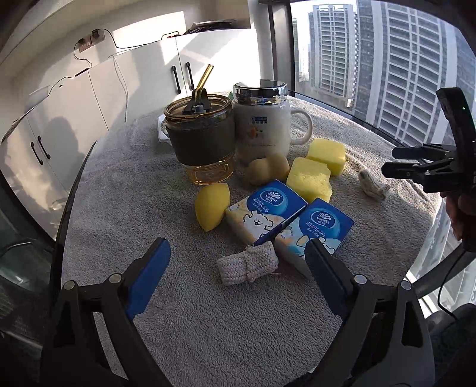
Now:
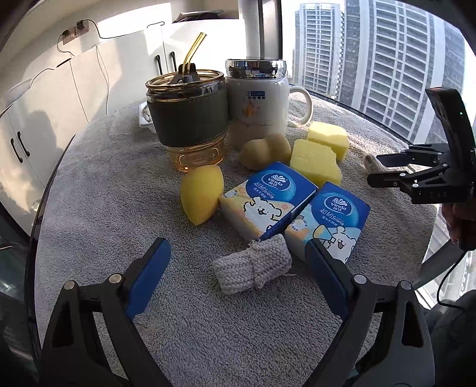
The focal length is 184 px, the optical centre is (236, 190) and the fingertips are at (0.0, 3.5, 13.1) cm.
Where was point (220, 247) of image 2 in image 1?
[225, 249]
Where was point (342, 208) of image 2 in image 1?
[326, 222]
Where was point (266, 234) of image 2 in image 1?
[259, 240]
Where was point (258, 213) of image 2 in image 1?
[254, 224]
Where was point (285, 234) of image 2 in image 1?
[275, 241]
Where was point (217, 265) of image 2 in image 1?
[220, 263]
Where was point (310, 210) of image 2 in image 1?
[298, 223]
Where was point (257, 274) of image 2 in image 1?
[249, 271]
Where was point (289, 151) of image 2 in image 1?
[287, 170]
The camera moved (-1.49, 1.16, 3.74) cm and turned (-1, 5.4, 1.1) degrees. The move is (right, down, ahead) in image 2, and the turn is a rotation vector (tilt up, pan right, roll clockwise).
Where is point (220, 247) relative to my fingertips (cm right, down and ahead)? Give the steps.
Same point in image 1: (225, 249)
Lens distortion: too large to triangulate
Estimated depth: about 14.5 cm
Right of the camera: about -1.3 cm
Down from the camera: about 4.7 cm
From the fingertips = (right, down, depth) - fingertips = (-1.3, 4.7, 14.5) - (0.0, 3.5, 13.1) = (-1.3, 1.2, 1.4) cm
Between the fingers? maybe
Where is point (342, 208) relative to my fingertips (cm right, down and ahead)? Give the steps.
Same point in image 1: (326, 222)
Lens distortion: too large to triangulate
Estimated depth: about 13.2 cm
Right of the camera: about 8.7 cm
Down from the camera: about 1.5 cm
From the fingertips = (right, down, depth) - fingertips = (8.7, 1.5, 13.2) - (0.0, 3.5, 13.1) = (8.7, -2.0, 0.1) cm
Between the fingers? no
